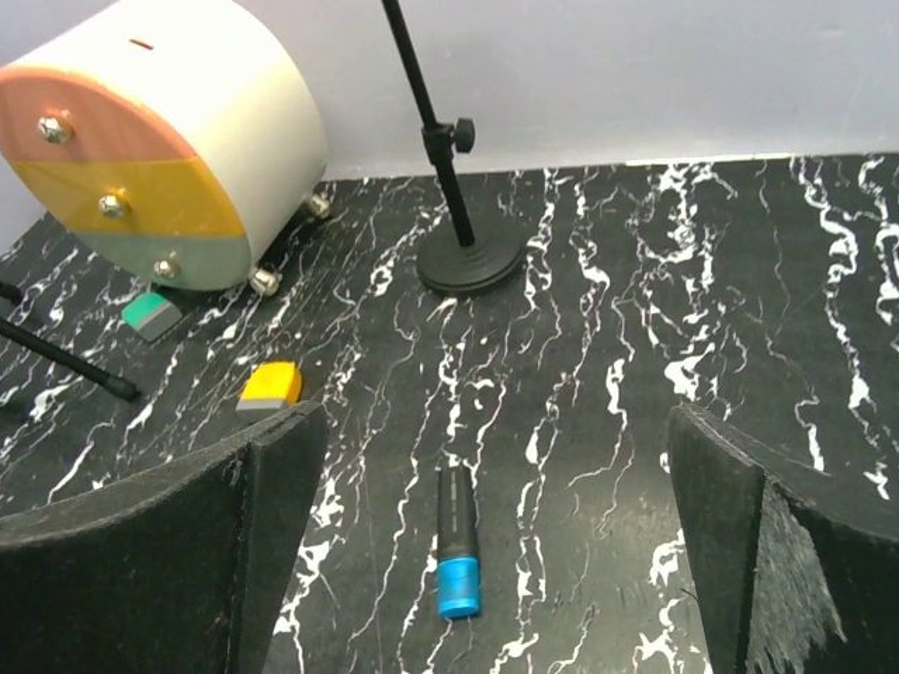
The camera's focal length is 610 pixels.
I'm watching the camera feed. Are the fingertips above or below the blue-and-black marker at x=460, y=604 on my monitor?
Above.

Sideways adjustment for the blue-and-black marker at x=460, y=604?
Left: 3.2 cm.

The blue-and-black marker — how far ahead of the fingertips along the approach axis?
3.6 cm.

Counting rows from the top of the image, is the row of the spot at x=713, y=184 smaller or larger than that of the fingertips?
Smaller.

